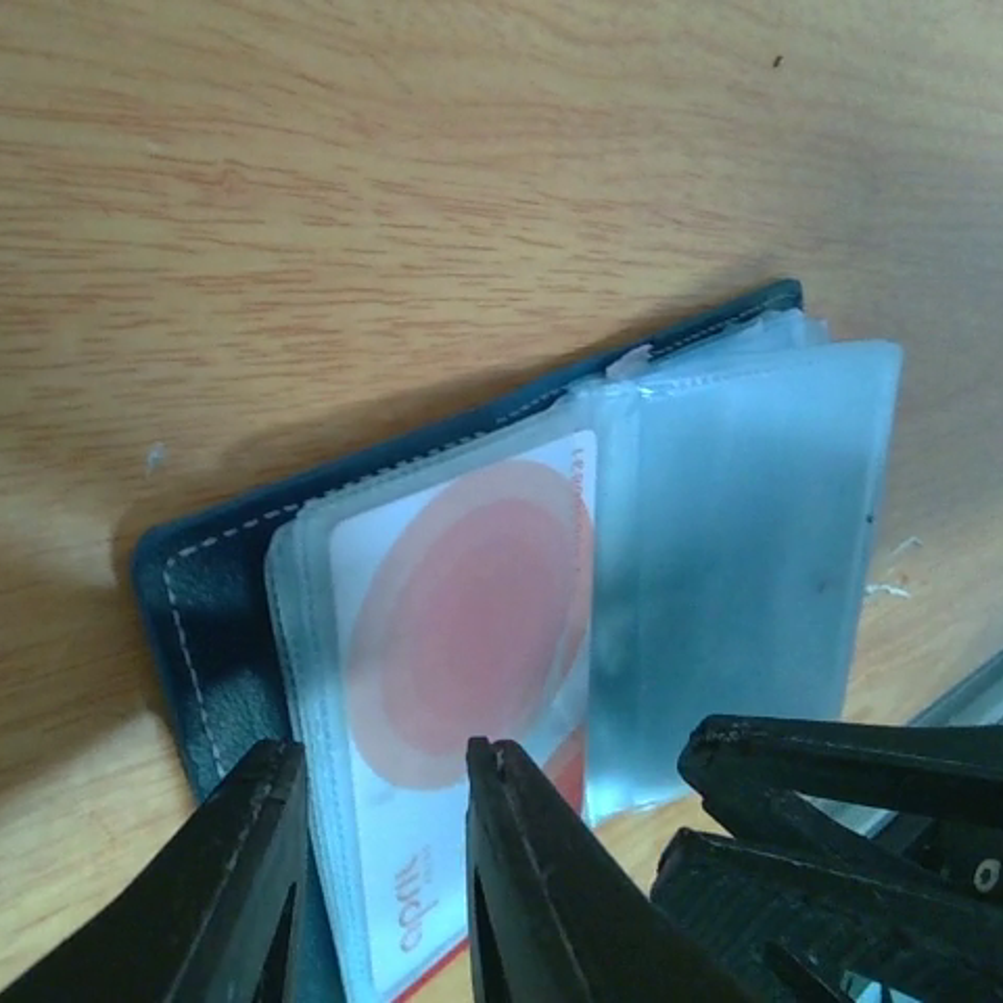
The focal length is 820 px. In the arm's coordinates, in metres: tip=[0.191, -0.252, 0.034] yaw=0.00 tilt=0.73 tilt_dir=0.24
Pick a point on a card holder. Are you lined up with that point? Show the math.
Card holder: at (201, 586)
Where the gripper would land if it went straight down: (300, 720)
Error right in the image ≈ -0.011 m
Error up in the image ≈ 0.020 m
Image right, in the arm's axes = (cos(yaw), sin(yaw)) = (cos(0.00), sin(0.00)) = (1.000, 0.000)
Image up, in the arm's axes = (-sin(yaw), cos(yaw)) = (0.000, 1.000)
Move = error right × image right + error up × image up = -0.011 × (1.000, 0.000) + 0.020 × (0.000, 1.000) = (-0.011, 0.020) m
New position = tip + move = (0.191, -0.252) + (-0.011, 0.020) = (0.180, -0.232) m
Distance to move = √((-0.011)² + 0.020²) = 0.023 m
Lined up (within 0.02 m)? 0.023 ≥ 0.02, so no
